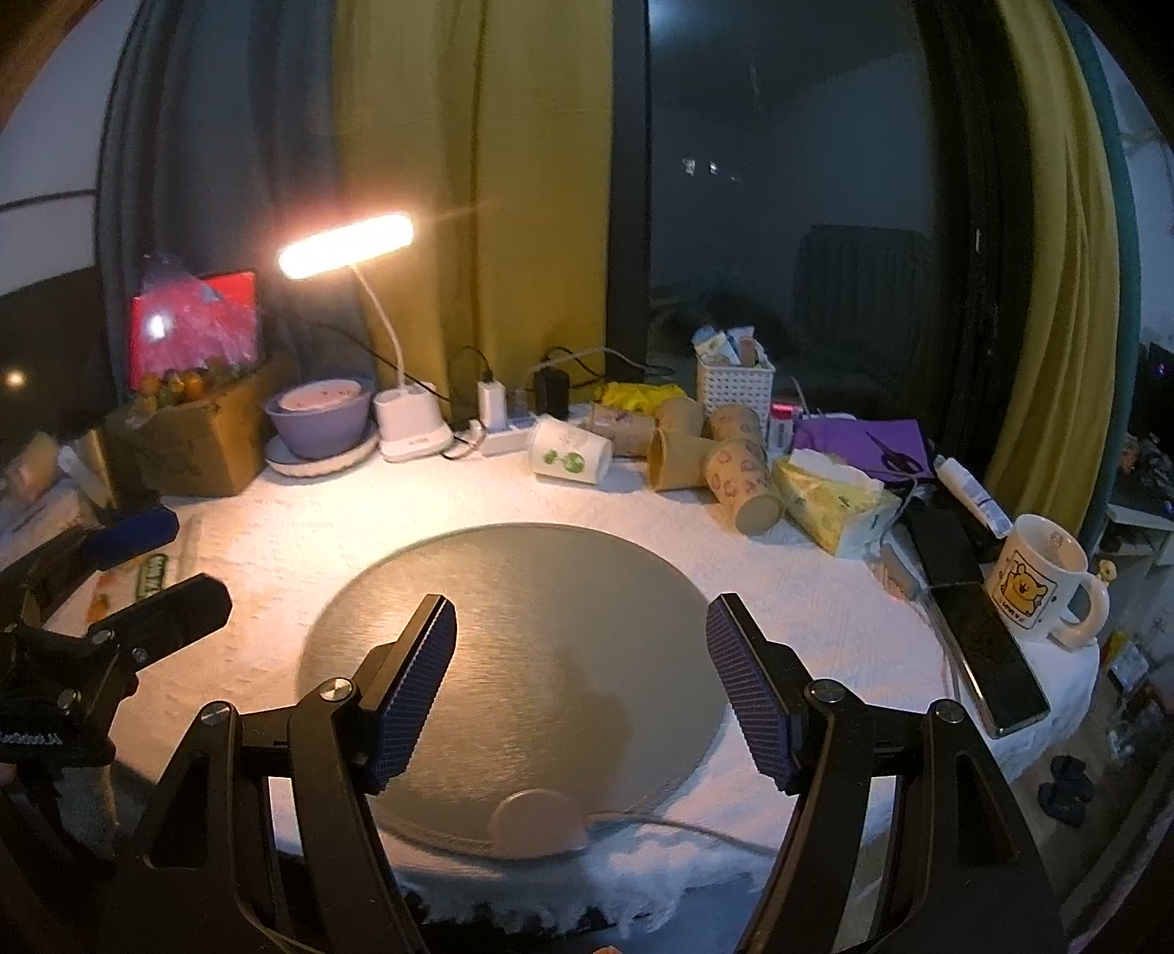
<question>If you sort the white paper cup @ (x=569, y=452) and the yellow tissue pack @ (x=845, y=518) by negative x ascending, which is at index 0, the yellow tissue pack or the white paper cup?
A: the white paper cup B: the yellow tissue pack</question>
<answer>B</answer>
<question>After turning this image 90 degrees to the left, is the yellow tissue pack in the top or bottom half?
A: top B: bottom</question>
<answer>A</answer>
